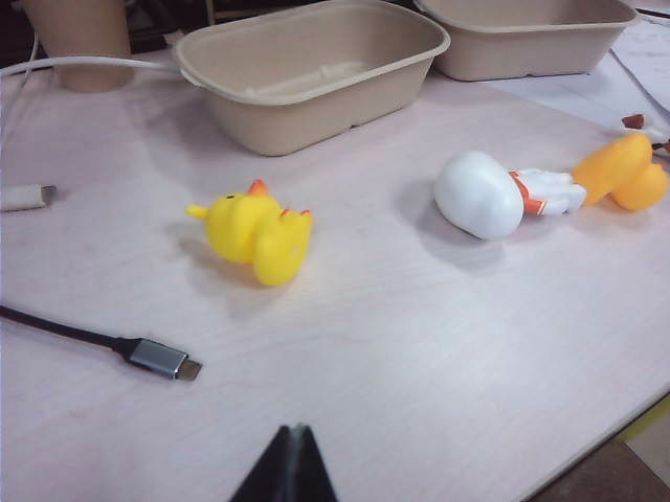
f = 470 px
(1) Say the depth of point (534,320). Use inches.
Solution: ~8.9 in.
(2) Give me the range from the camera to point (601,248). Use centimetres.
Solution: ~26.3 cm.
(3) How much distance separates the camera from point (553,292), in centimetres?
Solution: ~23.9 cm.
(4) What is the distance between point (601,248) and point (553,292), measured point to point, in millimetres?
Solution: ~50 mm.
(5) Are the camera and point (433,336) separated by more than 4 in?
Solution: Yes.
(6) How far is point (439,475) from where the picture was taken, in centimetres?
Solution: ~17.5 cm.
